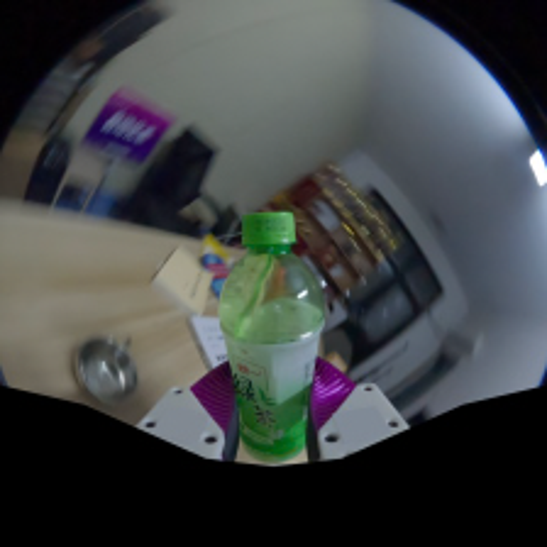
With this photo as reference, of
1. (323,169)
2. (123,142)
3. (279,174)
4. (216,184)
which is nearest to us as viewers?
(123,142)

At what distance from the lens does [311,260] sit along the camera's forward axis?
11.235 feet

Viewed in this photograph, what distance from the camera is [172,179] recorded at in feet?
4.744

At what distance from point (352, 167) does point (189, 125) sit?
3068mm

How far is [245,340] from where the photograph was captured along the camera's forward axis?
0.301 ft

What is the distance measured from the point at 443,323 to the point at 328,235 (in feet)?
9.084

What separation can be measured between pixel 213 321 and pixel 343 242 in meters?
3.173

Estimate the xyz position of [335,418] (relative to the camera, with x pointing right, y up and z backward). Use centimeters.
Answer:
(2.6, -6.3, -7.3)

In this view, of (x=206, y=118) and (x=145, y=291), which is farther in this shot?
(x=206, y=118)

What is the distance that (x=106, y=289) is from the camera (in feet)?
0.890

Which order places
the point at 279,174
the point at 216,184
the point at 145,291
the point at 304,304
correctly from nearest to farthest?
1. the point at 304,304
2. the point at 145,291
3. the point at 216,184
4. the point at 279,174

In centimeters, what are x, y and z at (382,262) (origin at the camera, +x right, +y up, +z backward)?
(178.8, 16.3, -324.4)

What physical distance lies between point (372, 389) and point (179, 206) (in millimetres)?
1892

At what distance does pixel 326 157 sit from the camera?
3.027 metres

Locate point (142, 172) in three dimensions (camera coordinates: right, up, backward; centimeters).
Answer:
(-110.9, 84.1, -138.6)

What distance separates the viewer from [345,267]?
3.322 meters

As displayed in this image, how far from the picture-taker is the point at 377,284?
10.647 ft

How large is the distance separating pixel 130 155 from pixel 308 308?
175.0 cm

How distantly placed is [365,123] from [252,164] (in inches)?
86.60

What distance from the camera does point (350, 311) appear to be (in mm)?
3305

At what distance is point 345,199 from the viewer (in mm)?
3355

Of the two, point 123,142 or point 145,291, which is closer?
point 145,291

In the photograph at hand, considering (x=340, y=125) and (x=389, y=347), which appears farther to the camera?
(x=389, y=347)
